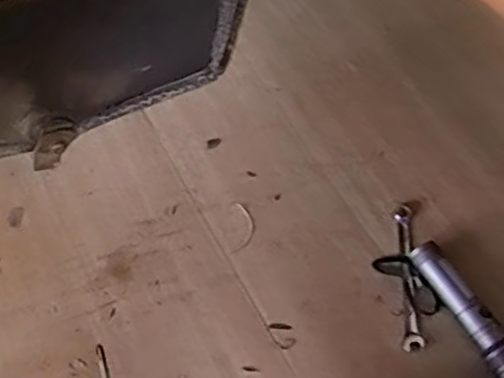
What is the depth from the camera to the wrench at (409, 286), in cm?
61.2
